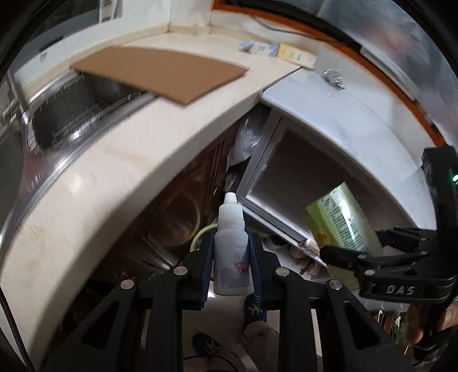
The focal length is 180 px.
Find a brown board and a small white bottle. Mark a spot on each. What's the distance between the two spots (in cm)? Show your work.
Brown board: pixel (180, 76), depth ≈ 21.5 cm
Small white bottle: pixel (231, 260), depth ≈ 10.3 cm
Offset in the image plane ≈ 22.7 cm
Depth offset = 21.5 - 10.3 = 11.2 cm
Distance = √(offset in the image plane² + depth offset²) = √(22.7² + 11.2²) = 25.3 cm
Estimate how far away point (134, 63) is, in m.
0.23
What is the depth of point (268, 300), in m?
0.06
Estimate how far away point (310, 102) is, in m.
0.27
